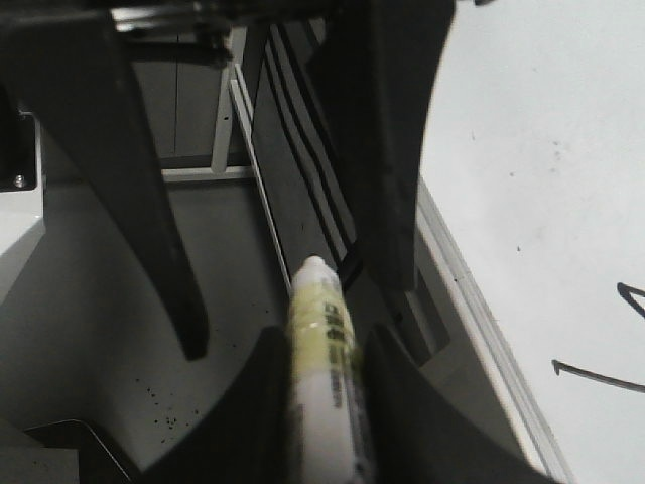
point (x=216, y=32) distance from viewpoint = 12 cm
depth at point (x=210, y=51) = 14 cm
farther target (point (x=257, y=297), point (x=132, y=244)) = point (x=257, y=297)
depth to point (x=21, y=162) = 40 cm
